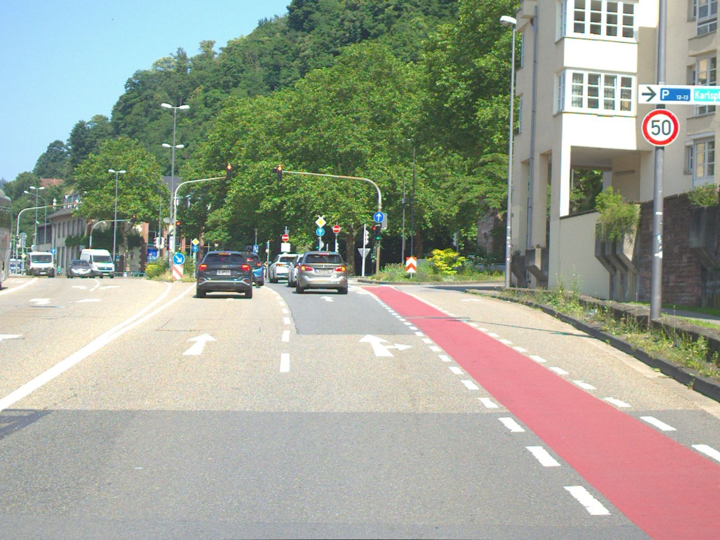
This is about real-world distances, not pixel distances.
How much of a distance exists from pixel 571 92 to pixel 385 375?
4018cm

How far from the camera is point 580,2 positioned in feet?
184

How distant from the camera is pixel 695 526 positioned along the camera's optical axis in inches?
336

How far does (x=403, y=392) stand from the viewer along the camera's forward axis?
16.3 metres

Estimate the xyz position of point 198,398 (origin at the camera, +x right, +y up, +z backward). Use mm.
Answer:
(-1616, -1277, -15380)

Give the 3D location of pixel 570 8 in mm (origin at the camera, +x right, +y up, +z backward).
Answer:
(7790, 9603, -56969)

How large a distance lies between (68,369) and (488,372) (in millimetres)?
5126

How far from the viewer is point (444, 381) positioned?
17756 millimetres

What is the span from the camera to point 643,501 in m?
9.31

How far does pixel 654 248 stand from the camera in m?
45.3

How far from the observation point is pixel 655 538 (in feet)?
26.7

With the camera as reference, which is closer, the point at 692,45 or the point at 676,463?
the point at 676,463

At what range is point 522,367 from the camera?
1940 cm

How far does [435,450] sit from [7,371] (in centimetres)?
817

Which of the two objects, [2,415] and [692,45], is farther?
[692,45]

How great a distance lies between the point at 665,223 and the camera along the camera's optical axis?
44.1 meters

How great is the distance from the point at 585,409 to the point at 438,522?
6.18 meters

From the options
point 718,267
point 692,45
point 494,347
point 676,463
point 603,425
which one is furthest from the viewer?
point 692,45

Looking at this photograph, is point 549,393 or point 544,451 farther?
point 549,393

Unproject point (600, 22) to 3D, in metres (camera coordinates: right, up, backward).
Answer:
(8.69, 8.89, -55.75)

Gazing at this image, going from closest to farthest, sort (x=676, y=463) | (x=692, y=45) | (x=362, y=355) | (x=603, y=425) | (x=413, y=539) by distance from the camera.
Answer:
(x=413, y=539), (x=676, y=463), (x=603, y=425), (x=362, y=355), (x=692, y=45)

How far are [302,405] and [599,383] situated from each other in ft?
13.1

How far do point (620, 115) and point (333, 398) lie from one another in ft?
138
